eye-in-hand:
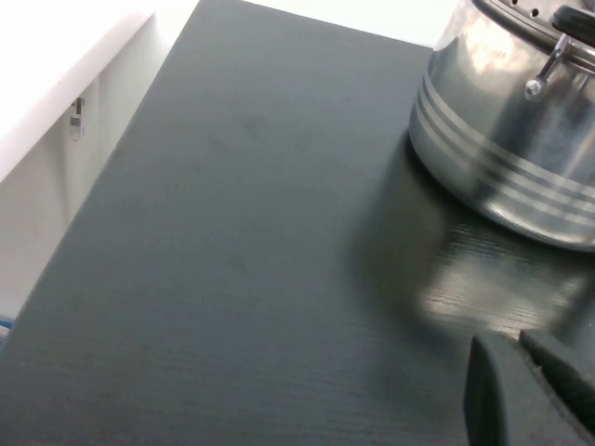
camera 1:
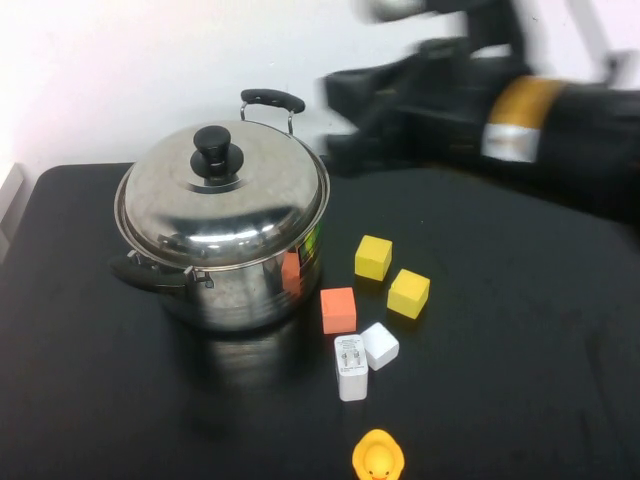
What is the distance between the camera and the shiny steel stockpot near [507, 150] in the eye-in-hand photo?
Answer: 14 in
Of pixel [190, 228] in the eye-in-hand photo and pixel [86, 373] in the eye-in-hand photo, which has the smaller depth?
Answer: pixel [86, 373] in the eye-in-hand photo
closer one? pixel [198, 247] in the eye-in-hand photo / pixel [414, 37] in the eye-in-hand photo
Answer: pixel [198, 247] in the eye-in-hand photo
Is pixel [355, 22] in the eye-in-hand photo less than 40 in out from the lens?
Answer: yes
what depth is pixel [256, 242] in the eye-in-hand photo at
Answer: 12 in
